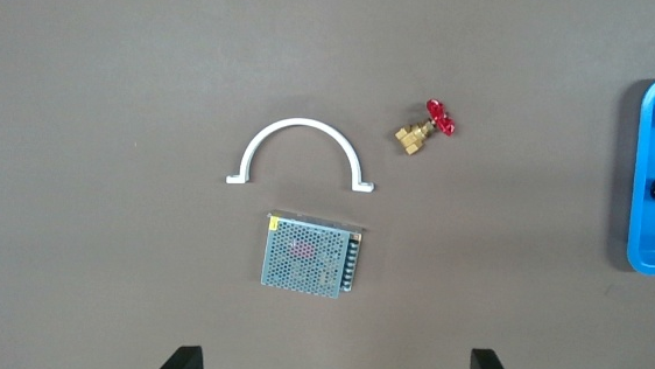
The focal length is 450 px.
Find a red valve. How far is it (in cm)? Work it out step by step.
Location: (445, 124)
Edge pixels: (430, 99), (451, 134)
Apparent size = √((451 - 430)² + (134 - 99)²) = 41 px
Physical size ≈ 5.2 cm
Distance from the camera = focal length × physical size / apparent size = 450 × 5.2 / 41 = 57.1 cm
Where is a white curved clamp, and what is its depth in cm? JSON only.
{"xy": [240, 179], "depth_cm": 61.2}
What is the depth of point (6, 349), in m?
0.701
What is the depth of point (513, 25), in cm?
58.3
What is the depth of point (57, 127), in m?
0.630
